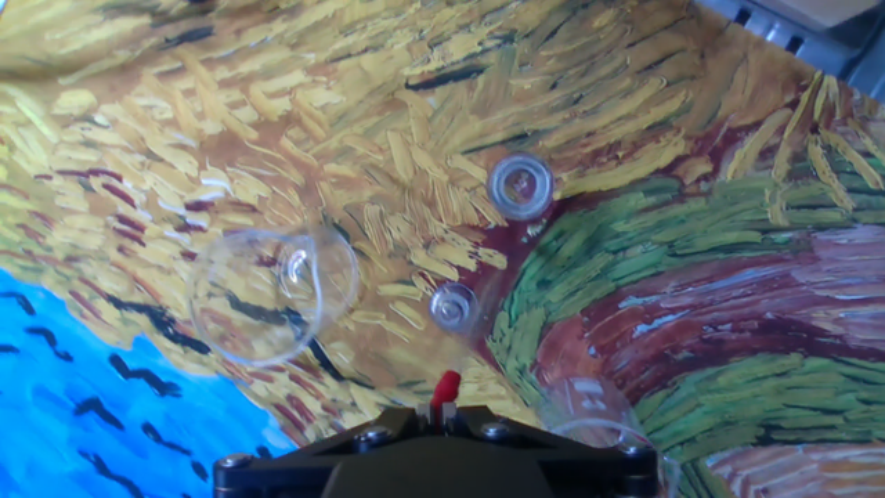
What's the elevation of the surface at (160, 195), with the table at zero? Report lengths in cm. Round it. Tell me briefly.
The surface at (160, 195) is 0cm above the table.
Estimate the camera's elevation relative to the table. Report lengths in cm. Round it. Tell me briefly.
The lens's height over the table is 47cm.
